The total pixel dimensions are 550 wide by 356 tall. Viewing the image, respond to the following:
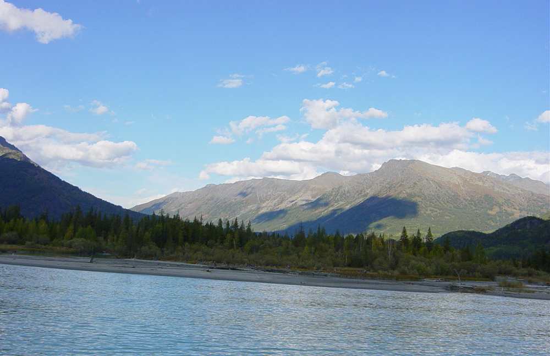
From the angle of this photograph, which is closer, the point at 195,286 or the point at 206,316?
the point at 206,316

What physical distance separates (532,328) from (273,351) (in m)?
35.9

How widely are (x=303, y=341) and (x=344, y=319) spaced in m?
13.9

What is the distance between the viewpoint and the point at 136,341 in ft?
111

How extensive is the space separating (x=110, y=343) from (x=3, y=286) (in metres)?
33.7

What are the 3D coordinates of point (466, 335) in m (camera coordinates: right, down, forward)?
(17.89, 14.68, 47.03)

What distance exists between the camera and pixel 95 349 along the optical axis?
30.7m

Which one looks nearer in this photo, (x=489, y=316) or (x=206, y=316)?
(x=206, y=316)

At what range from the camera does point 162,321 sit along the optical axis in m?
43.2

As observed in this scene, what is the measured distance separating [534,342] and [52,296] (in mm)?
48169

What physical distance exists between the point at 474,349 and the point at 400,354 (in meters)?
8.32

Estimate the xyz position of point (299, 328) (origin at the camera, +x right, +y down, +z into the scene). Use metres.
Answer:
(2.16, 13.26, 44.50)

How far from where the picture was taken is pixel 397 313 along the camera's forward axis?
60656 mm

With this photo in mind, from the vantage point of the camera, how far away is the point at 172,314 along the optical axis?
157 feet

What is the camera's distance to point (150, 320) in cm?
4322

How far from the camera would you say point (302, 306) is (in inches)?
2392

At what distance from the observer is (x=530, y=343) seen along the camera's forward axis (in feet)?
148

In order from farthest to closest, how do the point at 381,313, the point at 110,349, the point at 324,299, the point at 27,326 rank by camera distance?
the point at 324,299
the point at 381,313
the point at 27,326
the point at 110,349

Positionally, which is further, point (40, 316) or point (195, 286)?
point (195, 286)

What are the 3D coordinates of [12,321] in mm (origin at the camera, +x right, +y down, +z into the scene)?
(-19620, 10706, 37719)

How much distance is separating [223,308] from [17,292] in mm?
22606

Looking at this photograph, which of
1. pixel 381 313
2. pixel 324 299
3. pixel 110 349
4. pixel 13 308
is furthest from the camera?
pixel 324 299

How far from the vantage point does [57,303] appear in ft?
161
